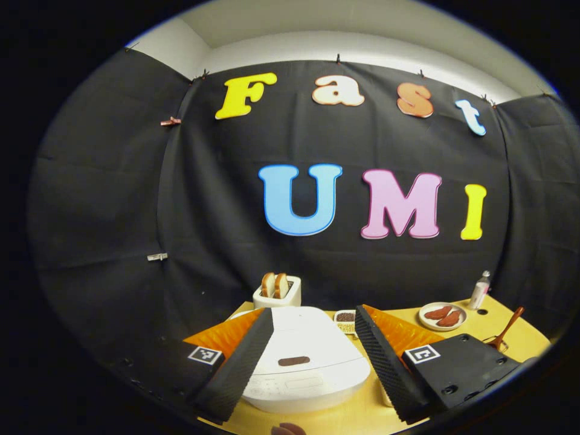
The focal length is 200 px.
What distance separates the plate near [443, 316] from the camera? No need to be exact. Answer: 46 centimeters
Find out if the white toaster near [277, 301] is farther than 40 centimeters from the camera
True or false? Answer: true
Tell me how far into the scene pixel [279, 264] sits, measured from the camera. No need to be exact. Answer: 77 centimeters
